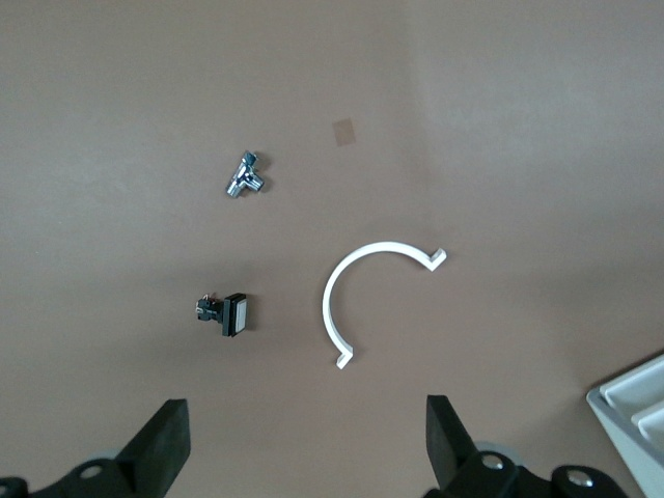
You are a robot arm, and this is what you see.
What's the camera's distance to the spot at pixel (x=638, y=392)? Give it in centimetres. Answer: ~50.0 cm
how far apart the spot at pixel (x=198, y=137) and the spot at pixel (x=326, y=164)
Give it in centimetres. Answer: ~16.4 cm
At what distance from the camera does the spot at pixel (x=299, y=143) appear? Give it in centimetres. Answer: ~49.6 cm
What distance is there between the spot at pixel (x=195, y=227) and the spot at pixel (x=443, y=213)? Give it in centimetres. Answer: ~31.7 cm
Determine the distance from the spot at pixel (x=247, y=110) to the spot at pixel (x=299, y=143). Give it in centimetres. Answer: ~7.6 cm
Does the spot at pixel (x=198, y=137) lie beyond 69 cm of the camera? Answer yes or no. Answer: no
